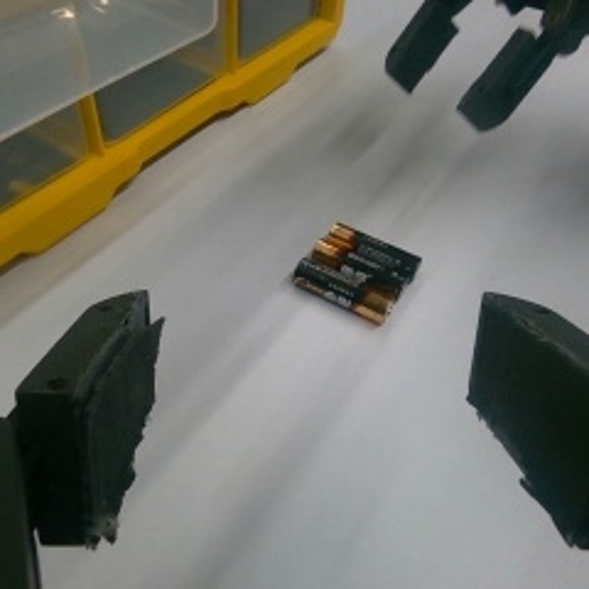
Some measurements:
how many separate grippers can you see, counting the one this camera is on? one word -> two
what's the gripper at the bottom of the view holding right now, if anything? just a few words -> nothing, it's open
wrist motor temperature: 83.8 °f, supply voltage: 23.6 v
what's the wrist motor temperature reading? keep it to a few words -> 83.8 °f
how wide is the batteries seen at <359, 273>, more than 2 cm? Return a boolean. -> true
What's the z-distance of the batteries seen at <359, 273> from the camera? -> 26.6 cm
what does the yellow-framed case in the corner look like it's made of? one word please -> plastic
